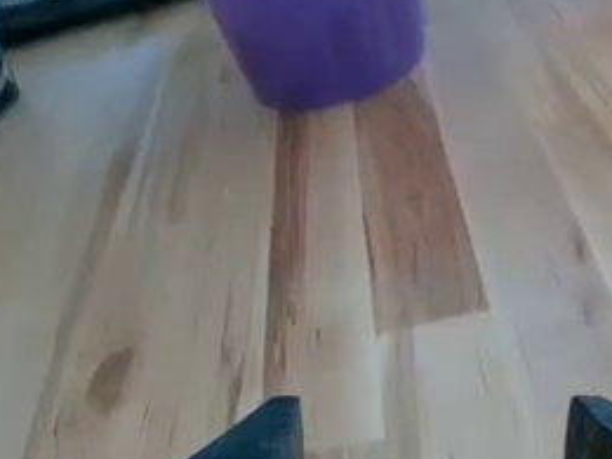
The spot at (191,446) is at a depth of 27.1 cm.
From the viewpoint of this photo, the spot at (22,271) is 40.1 cm away.
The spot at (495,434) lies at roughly 23.6 cm from the camera.
